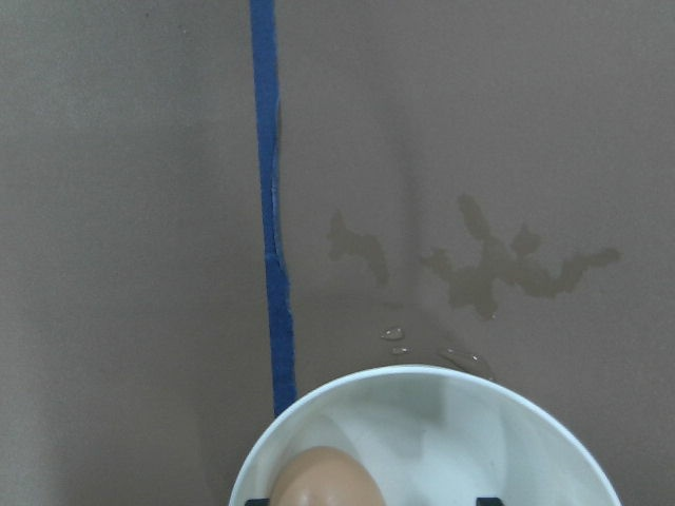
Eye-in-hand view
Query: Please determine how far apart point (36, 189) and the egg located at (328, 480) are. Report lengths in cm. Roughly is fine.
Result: 17 cm
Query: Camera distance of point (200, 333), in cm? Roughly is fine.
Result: 20 cm
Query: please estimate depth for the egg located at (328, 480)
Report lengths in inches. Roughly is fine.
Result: 6 in
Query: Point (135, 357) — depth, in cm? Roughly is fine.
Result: 21 cm
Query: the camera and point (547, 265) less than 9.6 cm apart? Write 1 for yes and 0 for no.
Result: 0
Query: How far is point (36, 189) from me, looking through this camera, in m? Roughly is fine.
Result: 0.21 m
